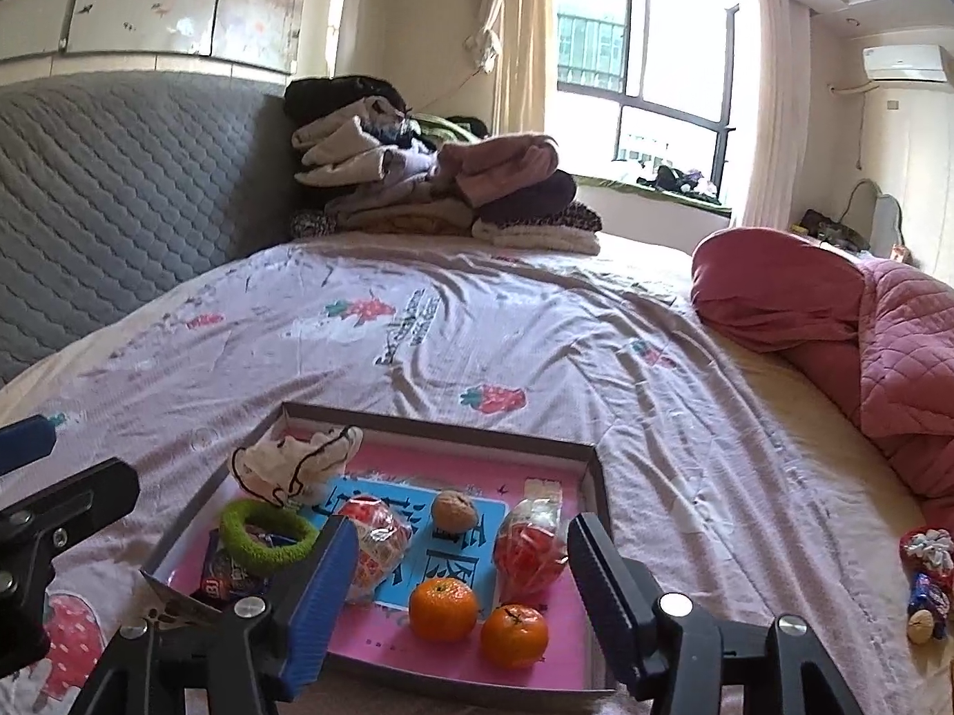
Q: For someone facing the lens head-on, which arm, left or right, could reach the white cloth at (294, 461) without crossing their body?
A: right
Q: To slide the white cloth at (294, 461) to the horizontal centre of the photo, which way should it move, right or left?
A: right
